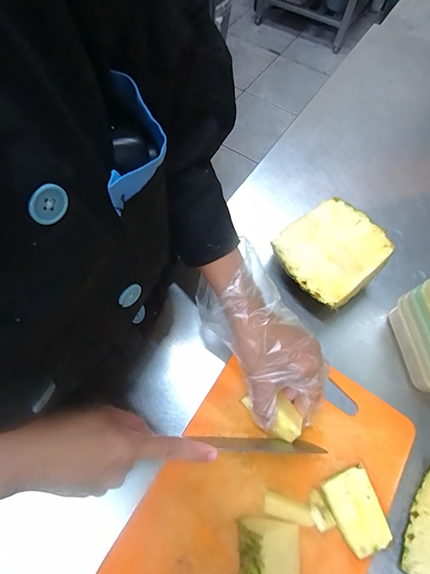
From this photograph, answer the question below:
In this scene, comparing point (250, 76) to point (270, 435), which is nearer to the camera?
point (270, 435)

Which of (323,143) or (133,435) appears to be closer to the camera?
(133,435)

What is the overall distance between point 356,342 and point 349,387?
0.055 metres

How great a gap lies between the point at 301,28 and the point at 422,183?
1894 millimetres

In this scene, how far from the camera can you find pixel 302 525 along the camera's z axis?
14.24 inches

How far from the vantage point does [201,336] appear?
16.81 inches

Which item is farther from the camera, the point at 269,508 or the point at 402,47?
the point at 402,47

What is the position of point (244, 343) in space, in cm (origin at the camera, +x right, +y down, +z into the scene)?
(2.8, 5.1, 34.2)

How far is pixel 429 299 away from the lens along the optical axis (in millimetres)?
353

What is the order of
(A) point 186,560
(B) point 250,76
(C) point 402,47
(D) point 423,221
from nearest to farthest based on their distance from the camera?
1. (A) point 186,560
2. (D) point 423,221
3. (C) point 402,47
4. (B) point 250,76

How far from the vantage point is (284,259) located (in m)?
0.417

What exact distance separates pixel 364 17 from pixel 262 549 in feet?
8.219

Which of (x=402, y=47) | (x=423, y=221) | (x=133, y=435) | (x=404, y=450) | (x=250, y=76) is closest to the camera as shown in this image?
(x=133, y=435)

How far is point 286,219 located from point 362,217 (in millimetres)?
117

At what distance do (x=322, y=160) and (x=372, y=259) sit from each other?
0.699 feet

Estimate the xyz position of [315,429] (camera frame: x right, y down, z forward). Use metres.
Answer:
(0.105, 0.146, 0.393)

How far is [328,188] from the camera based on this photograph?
51.0cm

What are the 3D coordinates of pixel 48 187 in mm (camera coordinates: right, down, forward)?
(-77, -47, 149)

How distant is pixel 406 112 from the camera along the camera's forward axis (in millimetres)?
575

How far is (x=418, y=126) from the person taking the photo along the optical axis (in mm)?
562

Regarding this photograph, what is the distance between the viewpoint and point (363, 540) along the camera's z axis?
353 mm

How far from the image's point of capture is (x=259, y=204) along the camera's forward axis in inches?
20.20

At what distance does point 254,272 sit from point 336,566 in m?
0.275
